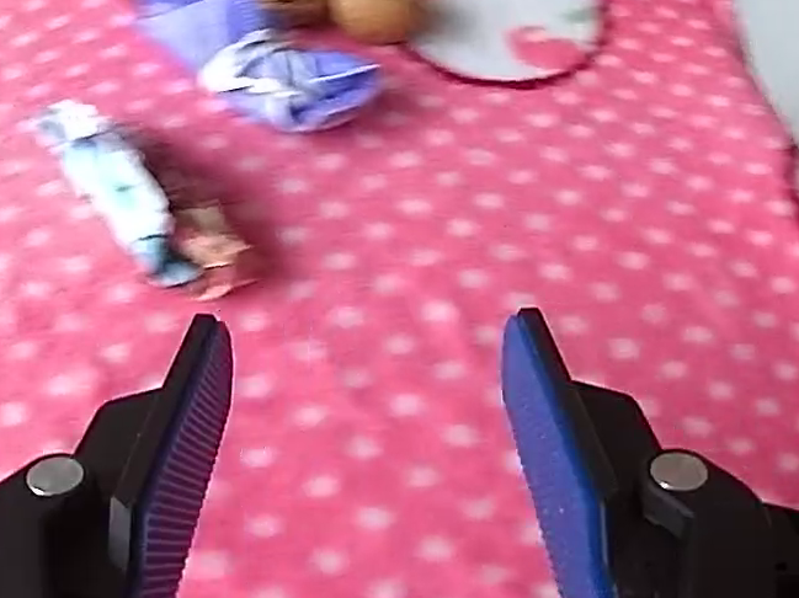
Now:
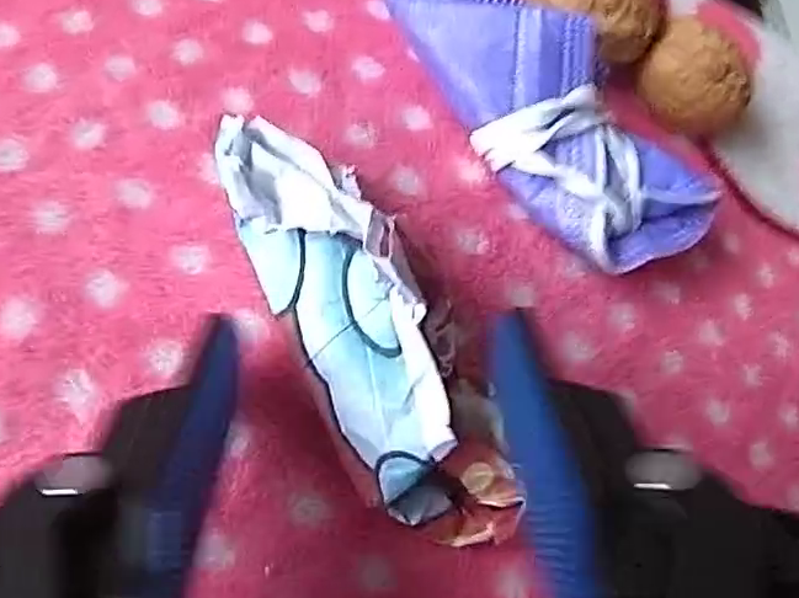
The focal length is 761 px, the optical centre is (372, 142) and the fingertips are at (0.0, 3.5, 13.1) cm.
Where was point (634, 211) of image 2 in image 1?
[313, 92]
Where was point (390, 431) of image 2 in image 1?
[137, 227]
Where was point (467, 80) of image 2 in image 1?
[189, 52]
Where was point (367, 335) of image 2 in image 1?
[116, 184]
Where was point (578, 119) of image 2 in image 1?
[258, 50]
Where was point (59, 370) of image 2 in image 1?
out of view
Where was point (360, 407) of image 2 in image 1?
[118, 221]
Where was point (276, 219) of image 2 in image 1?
[68, 143]
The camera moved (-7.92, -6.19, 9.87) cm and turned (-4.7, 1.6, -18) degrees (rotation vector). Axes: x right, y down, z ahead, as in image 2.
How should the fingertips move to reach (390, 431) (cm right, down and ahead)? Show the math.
Same point in image 1: (137, 227)
Lens distortion: small
Without the rotation = (137, 227) rotated by (4.7, -1.6, 18) degrees = (109, 85)
Disparity in y = 85 − 431 = -346 px
Pixels from centre = 85 − 142 = -57 px
Depth = (focal length × move down − pixels from centre × move ahead) ÷ disparity = (761 × (-6.19) − (-57) × 9.87) ÷ (-346) = (-4710.59 − (-562.59)) ÷ (-346) = -4148 ÷ (-346) = 12.0 cm
Right of the camera ≈ 0.3 cm
Down from the camera ≈ 4.8 cm
From the fingertips = (right, down, depth) − fingertips = (0.3, 4.8, 12.0) − (0.0, 3.5, 13.1) = (0.3, 1.3, -1.1) cm
Between the fingers? yes
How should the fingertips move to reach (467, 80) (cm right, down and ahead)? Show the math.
Same point in image 1: (189, 52)
Lens distortion: small
Without the rotation = (189, 52) rotated by (4.7, -1.6, 18) degrees = (211, -69)
Disparity in x = 211 − 467 = -256 px
Pixels from centre = 211 − 372 = -161 px
Depth = (focal length × move right − pixels from centre × move ahead) ÷ disparity = (761 × (-7.92) − (-161) × 9.87) ÷ (-256) = (-6027.12 − (-1589.07)) ÷ (-256) = -4438.05 ÷ (-256) = 17.3 cm
Right of the camera = (x − centre x) × depth ÷ focal length = (467 − 372) × 17.3 ÷ 761 = 2.2 cm
Down from the camera = (y − centre y) × depth ÷ focal length = (80 − 142) × 17.3 ÷ 761 = -1.4 cm
From the fingertips = (right, down, depth) − fingertips = (2.2, -1.4, 17.3) − (0.0, 3.5, 13.1) = (2.2, -4.9, 4.2) cm
Between the fingers? no
